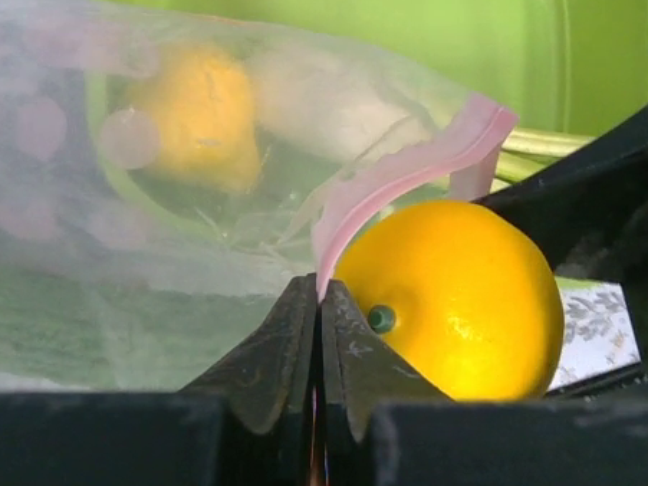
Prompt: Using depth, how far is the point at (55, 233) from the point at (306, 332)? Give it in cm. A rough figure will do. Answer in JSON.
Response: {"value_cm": 26}

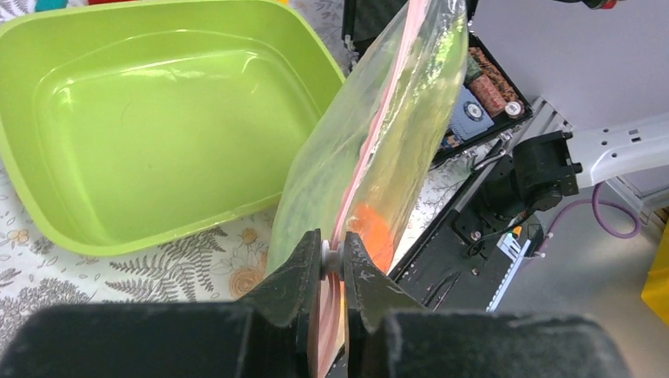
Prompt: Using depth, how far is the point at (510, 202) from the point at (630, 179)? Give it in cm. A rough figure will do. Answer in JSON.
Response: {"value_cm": 39}

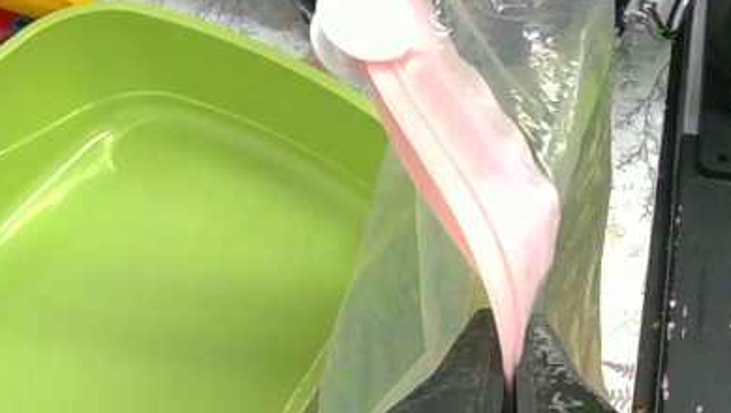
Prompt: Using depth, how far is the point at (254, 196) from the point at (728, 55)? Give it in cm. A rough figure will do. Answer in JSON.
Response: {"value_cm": 32}

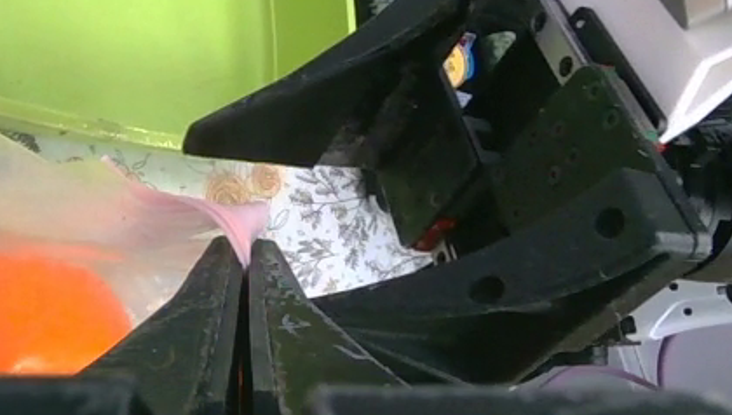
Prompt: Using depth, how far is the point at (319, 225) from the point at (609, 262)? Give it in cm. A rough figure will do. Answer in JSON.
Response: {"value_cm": 41}

